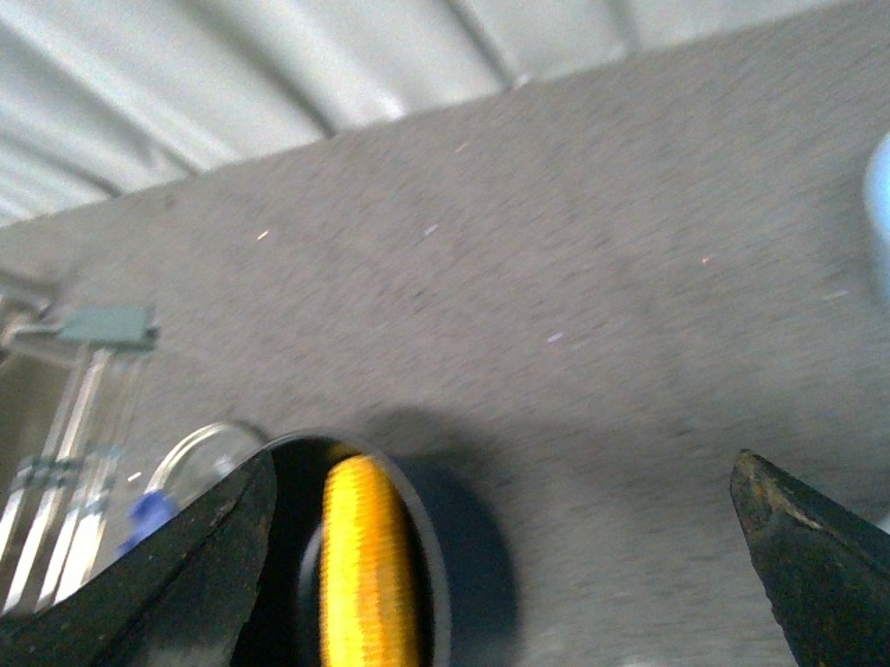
<question>What is the distance that the fingertips are from the corn near (x=369, y=619)? Reply in plain English.</question>
<answer>About 19.4 cm straight-line.</answer>
